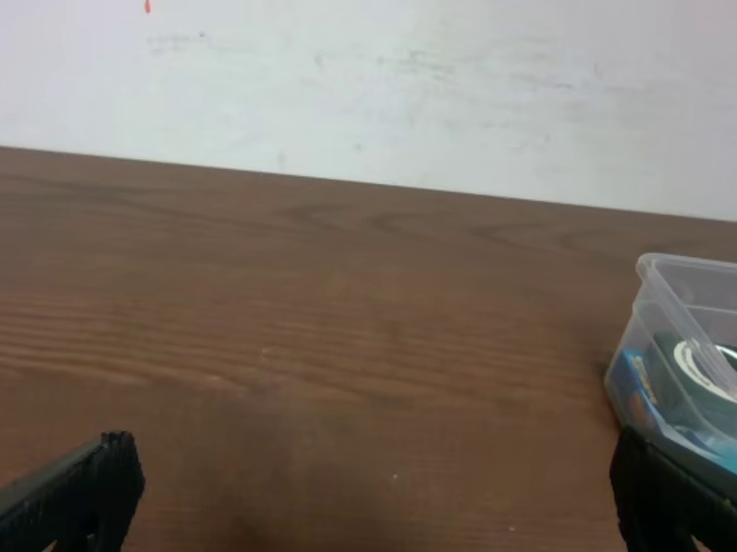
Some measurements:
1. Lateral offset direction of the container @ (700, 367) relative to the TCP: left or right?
right
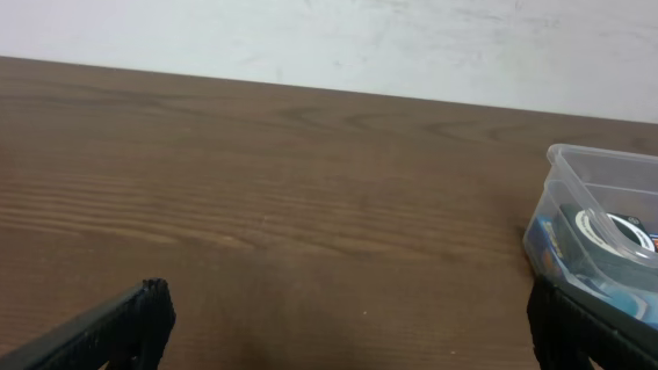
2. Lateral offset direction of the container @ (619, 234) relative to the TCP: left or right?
right
